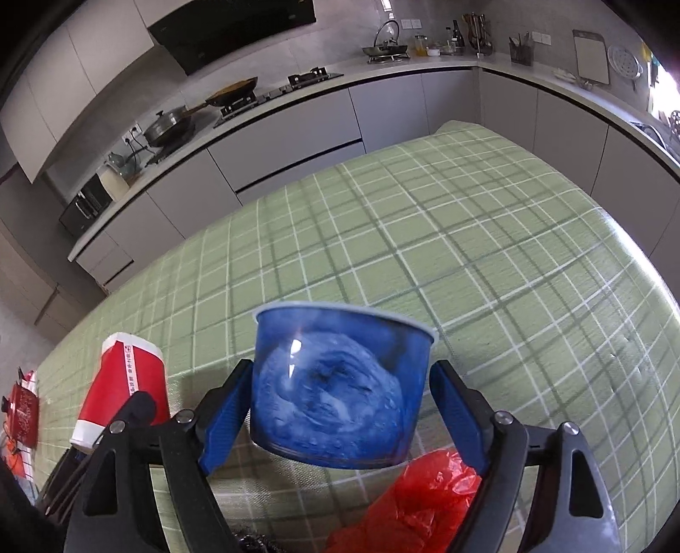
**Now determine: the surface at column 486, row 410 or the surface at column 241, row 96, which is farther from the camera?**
the surface at column 241, row 96

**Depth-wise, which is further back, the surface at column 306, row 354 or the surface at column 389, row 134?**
the surface at column 389, row 134

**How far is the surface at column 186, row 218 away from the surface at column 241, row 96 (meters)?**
0.784m

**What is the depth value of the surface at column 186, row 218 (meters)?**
1.273m

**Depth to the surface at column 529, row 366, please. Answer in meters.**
0.124m

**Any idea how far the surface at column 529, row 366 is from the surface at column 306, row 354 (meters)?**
0.135m

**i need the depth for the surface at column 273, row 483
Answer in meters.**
0.123m

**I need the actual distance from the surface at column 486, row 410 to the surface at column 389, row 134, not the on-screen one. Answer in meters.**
1.556m

